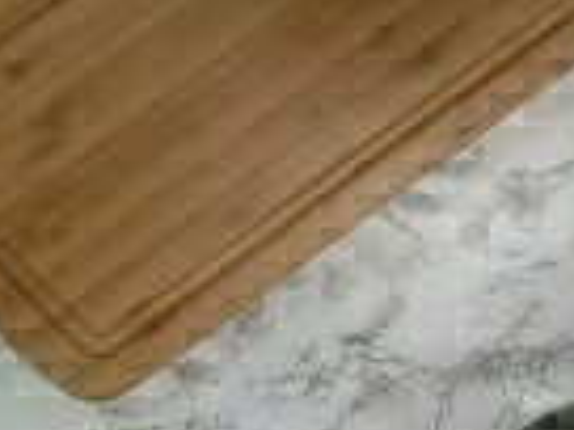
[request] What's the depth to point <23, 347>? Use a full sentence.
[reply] From where the picture was taken, point <23, 347> is about 51.7 cm away.
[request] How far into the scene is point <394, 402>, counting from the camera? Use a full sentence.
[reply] The camera is separated from point <394, 402> by 51.3 cm.
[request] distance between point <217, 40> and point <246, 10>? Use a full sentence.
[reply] Measured point to point, point <217, 40> and point <246, 10> are 1.6 cm apart.
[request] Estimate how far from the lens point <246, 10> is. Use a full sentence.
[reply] The depth at point <246, 10> is 49.7 cm.
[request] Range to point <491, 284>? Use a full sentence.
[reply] Measured from the camera, point <491, 284> is 50.9 cm away.
